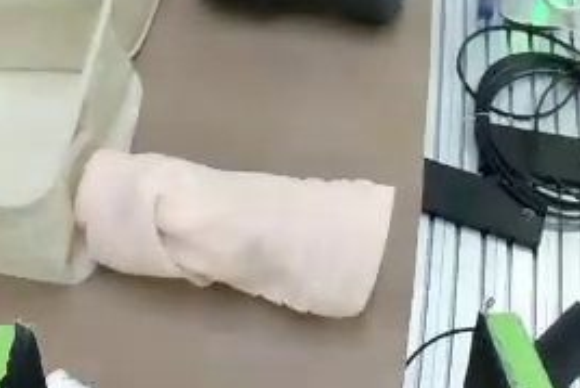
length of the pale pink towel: 24 centimeters.
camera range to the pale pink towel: 57 centimeters.
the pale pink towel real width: 8 centimeters.
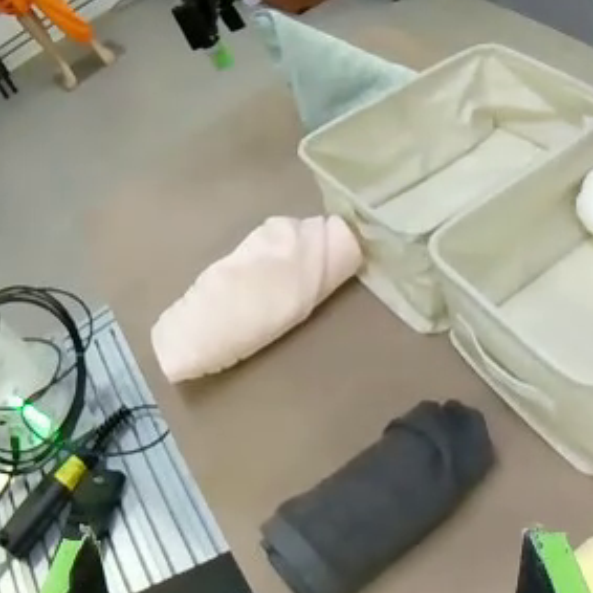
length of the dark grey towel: 21 centimeters.
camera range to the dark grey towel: 57 centimeters.
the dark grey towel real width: 8 centimeters.
